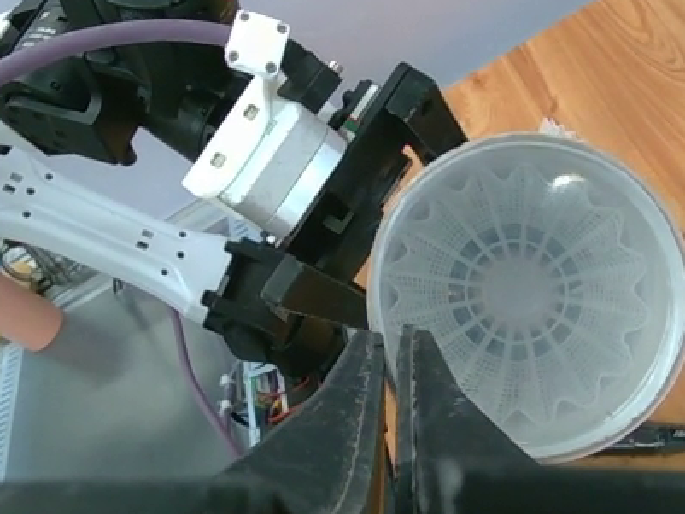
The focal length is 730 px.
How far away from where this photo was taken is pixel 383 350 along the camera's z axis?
12.9cm

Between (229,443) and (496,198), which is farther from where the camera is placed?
(229,443)

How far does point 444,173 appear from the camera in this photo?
6.39 inches

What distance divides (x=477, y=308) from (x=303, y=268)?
13.3cm

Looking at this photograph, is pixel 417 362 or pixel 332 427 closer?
pixel 332 427

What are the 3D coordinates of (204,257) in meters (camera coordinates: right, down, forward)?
(-0.109, 0.000, 0.593)

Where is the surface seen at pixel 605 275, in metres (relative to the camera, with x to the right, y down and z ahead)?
(0.060, 0.004, 0.163)

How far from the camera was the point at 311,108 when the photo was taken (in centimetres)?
25.3

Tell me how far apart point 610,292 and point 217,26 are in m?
0.164

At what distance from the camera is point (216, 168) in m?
0.255

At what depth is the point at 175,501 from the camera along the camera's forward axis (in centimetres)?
3.5

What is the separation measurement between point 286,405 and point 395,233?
21.73 inches

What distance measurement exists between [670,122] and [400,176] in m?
0.386

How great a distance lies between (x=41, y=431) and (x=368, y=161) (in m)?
0.710

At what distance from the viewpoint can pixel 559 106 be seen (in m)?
0.707

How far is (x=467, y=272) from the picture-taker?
0.562 ft

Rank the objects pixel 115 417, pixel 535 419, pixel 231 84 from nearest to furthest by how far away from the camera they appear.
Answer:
1. pixel 535 419
2. pixel 231 84
3. pixel 115 417

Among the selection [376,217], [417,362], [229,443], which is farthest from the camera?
[229,443]

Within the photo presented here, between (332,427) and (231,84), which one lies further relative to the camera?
(231,84)

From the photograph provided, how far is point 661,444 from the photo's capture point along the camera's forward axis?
0.467 meters

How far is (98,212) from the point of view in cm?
57.9

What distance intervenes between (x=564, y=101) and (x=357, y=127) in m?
0.472

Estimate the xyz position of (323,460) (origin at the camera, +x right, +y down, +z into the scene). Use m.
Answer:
(-0.002, 0.023, 0.082)
